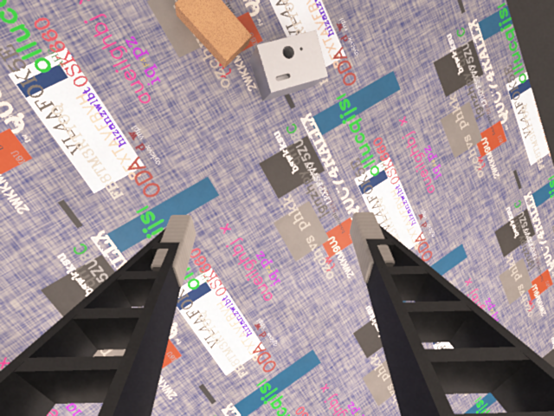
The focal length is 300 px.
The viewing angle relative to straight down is 16°.
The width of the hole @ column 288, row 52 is 1.6 cm.
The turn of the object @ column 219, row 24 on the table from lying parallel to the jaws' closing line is 46°.
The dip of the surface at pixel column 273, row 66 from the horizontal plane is 0°.
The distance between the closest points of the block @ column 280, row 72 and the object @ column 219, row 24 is 1.5 cm.
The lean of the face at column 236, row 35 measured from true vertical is 90°.
